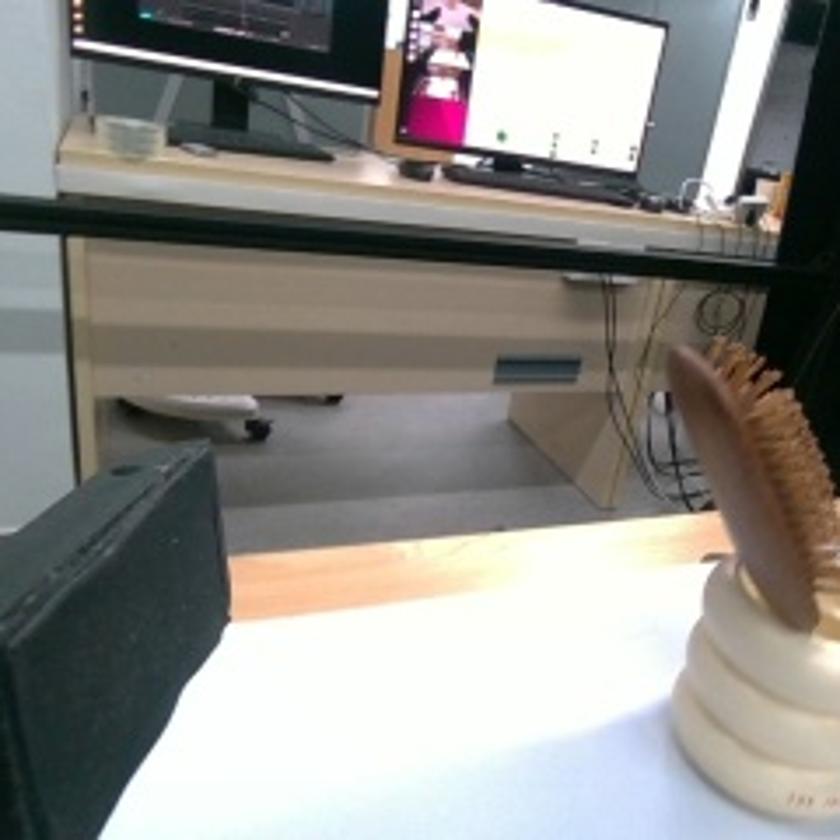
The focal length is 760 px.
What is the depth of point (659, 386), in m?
1.861
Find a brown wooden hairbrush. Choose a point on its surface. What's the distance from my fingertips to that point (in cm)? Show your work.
Where the fingertips would meet: pixel (570, 470), depth ≈ 11.4 cm
Brown wooden hairbrush: pixel (757, 453), depth ≈ 28.8 cm
Ahead = object depth − fingertip depth = 28.8 − 11.4 = 17.4 cm
Right of the fingertips ≈ 8.6 cm
Down from the fingertips ≈ 0.5 cm
Total distance = √(ahead² + right² + down²) = √(17.4² + 8.6² + 0.5²) = 19.4 cm
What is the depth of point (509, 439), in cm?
225.0
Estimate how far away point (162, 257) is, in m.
1.300
